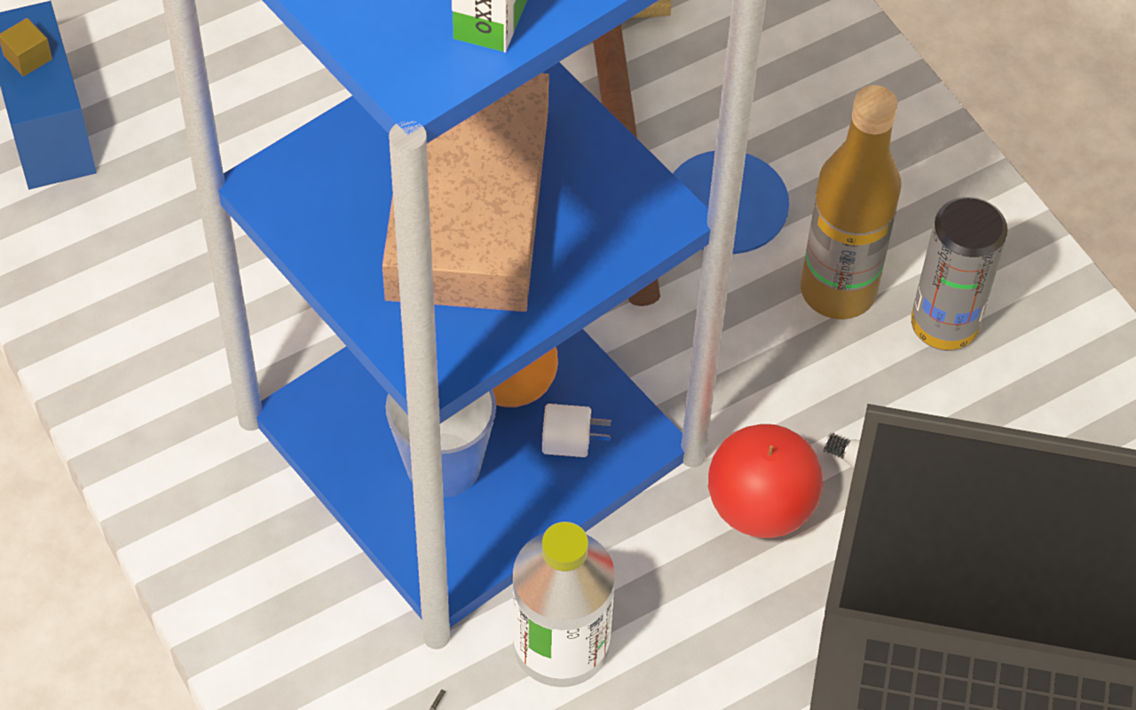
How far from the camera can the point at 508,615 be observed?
1770 millimetres

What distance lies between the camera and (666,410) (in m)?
1.86

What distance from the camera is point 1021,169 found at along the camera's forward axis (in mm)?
3148

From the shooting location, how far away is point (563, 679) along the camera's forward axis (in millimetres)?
1730

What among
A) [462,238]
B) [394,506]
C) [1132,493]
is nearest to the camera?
[462,238]

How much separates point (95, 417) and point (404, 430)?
24.2 centimetres

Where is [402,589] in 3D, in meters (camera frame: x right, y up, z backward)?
(-0.117, -0.167, -1.765)

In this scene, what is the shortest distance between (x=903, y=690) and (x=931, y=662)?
3.1cm

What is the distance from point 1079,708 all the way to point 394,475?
51.4 centimetres

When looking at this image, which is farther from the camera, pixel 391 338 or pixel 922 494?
pixel 922 494

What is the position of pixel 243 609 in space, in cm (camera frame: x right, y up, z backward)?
(-23.1, -18.1, -176.9)

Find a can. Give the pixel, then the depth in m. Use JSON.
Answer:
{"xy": [958, 272], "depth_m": 1.805}

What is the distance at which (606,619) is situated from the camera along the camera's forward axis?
1689 mm

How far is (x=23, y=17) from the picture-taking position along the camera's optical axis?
194.5 cm

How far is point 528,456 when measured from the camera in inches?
71.69

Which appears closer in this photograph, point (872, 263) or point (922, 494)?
point (922, 494)

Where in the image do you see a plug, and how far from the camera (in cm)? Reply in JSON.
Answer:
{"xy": [570, 429], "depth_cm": 179.1}

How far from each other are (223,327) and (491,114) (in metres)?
0.28

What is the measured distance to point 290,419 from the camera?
6.016 ft
